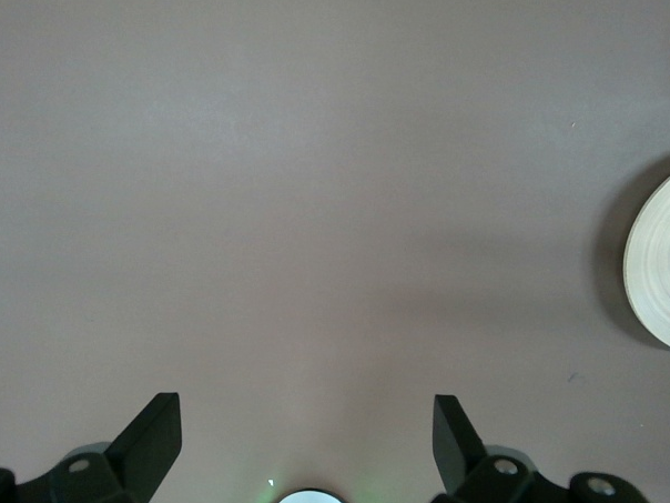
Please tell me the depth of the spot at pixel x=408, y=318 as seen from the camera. approx. 66cm
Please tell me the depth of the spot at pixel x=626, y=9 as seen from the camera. approx. 56cm
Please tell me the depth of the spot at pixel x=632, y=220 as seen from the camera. approx. 61cm
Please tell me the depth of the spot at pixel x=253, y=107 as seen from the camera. approx. 61cm
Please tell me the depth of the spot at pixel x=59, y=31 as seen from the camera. approx. 61cm
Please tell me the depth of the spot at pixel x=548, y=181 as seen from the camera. approx. 61cm
